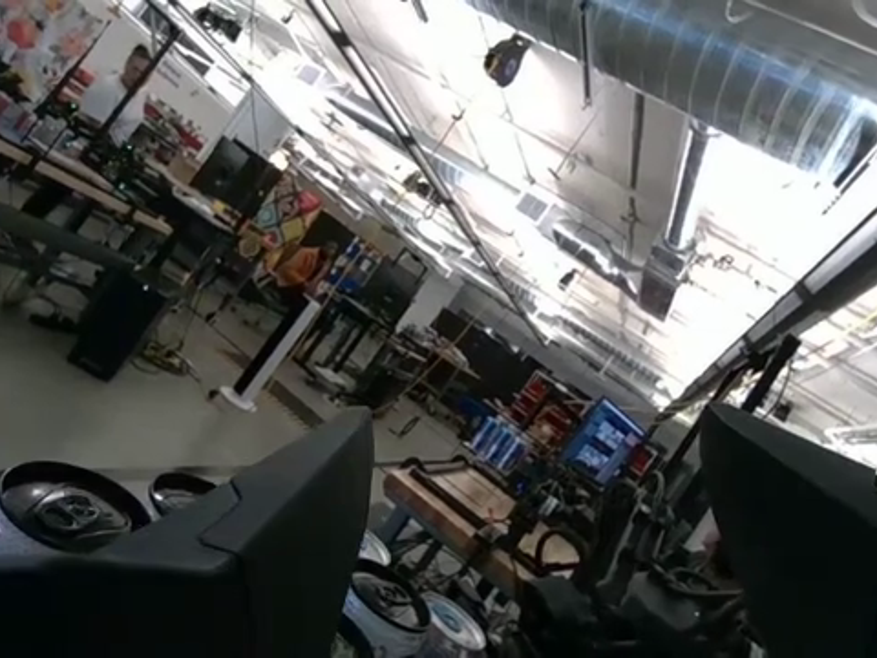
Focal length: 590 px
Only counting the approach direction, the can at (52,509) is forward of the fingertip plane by 7 cm.
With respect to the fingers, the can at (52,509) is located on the left.
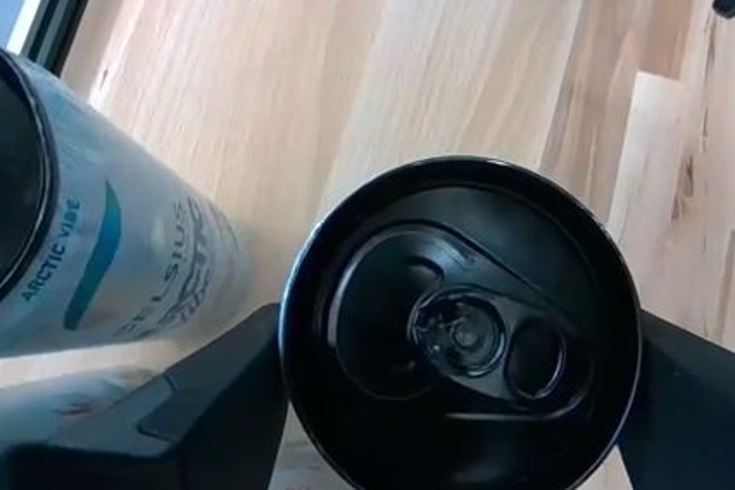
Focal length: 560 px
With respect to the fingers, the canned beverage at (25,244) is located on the left.
